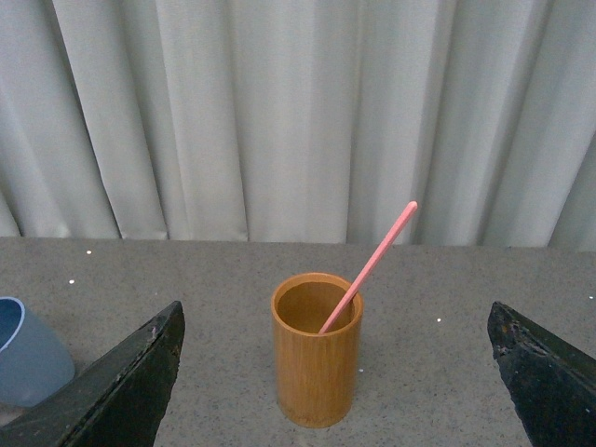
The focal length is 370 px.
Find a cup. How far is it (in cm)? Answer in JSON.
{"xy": [315, 365], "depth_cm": 31.2}
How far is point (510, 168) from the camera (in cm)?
61.2
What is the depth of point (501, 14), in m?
0.48
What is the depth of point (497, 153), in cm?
56.4
